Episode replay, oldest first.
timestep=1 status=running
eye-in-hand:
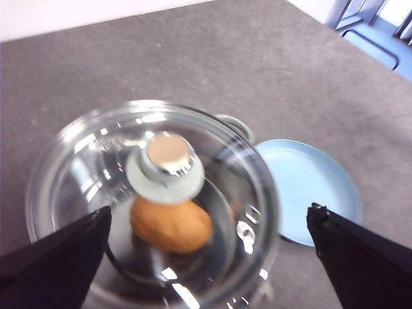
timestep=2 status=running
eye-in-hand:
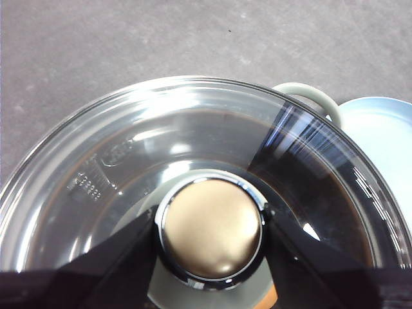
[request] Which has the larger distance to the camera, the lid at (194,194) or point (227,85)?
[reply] Point (227,85).
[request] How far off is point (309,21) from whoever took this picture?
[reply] ~18.1 inches.
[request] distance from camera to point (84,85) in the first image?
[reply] ~22.2 inches.
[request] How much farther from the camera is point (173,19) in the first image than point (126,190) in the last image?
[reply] 23.7 inches.
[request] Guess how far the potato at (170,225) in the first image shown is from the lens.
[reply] ~12.2 inches.
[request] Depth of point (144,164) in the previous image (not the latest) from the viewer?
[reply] ~9.9 inches.
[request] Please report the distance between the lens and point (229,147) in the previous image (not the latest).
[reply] ~14.6 inches.
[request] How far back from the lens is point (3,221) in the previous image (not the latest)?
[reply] ~15.0 inches.
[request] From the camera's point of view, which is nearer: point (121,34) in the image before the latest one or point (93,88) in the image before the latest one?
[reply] Point (93,88) in the image before the latest one.
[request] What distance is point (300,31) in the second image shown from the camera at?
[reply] ~17.7 inches.
